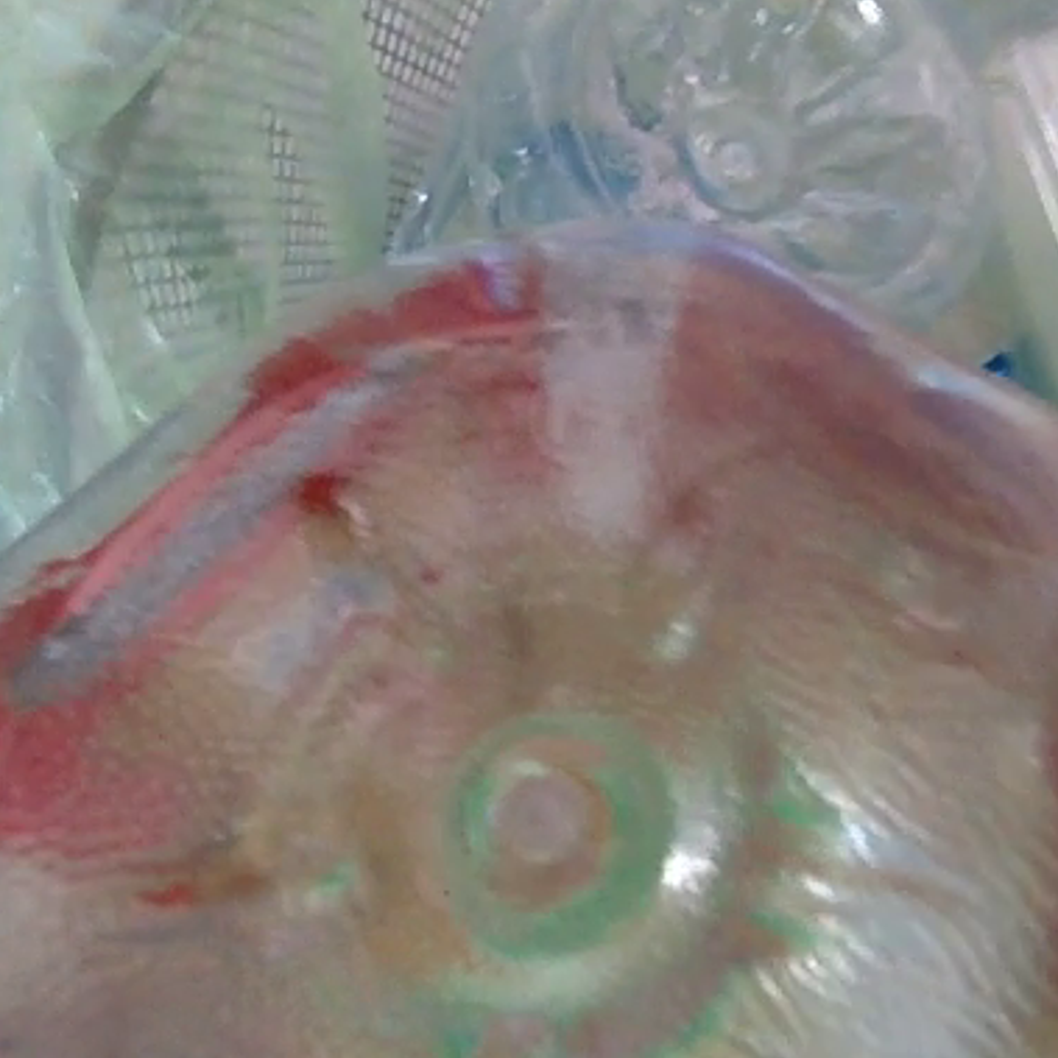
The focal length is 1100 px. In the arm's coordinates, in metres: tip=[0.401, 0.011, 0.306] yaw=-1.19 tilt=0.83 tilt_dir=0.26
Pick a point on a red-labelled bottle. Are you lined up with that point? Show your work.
Red-labelled bottle: pixel (568, 819)
Going straight down, the gripper lands at: (614, 917)
Offset right in the picture ≈ -0.006 m
Offset up in the picture ≈ 0.006 m
Picture right, in the arm's axes = (cos(yaw), sin(yaw)) = (cos(-1.19), sin(-1.19)) = (0.372, -0.928)
Picture up, in the arm's axes = (-sin(yaw), cos(yaw)) = (0.928, 0.372)
Move = offset right · picture right + offset up · picture up = -0.006 · (0.372, -0.928) + 0.006 · (0.928, 0.372) = (0.003, 0.008) m
Target = tip + move = (0.401, 0.011) + (0.003, 0.008) = (0.404, 0.019) m
Length of the move = √(0.003² + 0.008²) = 0.009 m
Lined up (within 0.02 m)? 0.009 < 0.02, so yes
